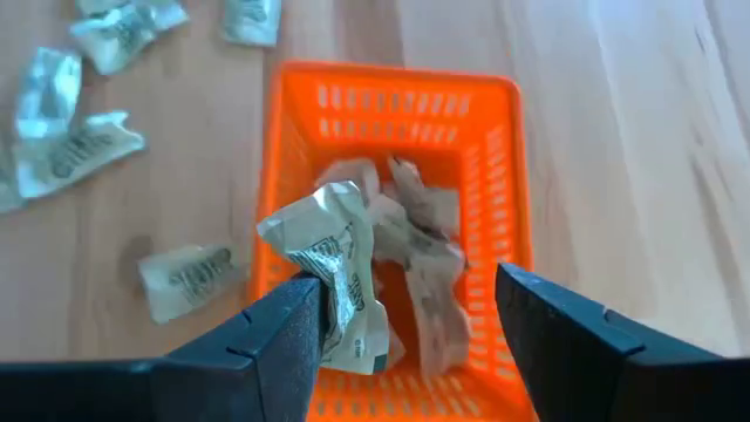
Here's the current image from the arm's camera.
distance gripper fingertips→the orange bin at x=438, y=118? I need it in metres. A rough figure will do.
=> About 0.12 metres
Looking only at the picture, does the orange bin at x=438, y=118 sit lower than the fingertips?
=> No
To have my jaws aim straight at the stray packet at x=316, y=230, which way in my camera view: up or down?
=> Up
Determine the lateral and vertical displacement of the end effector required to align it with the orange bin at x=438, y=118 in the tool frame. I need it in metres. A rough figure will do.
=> Right 0.02 metres / up 0.03 metres
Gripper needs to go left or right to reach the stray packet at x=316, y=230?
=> Left
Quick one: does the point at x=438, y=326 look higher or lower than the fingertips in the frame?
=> Lower
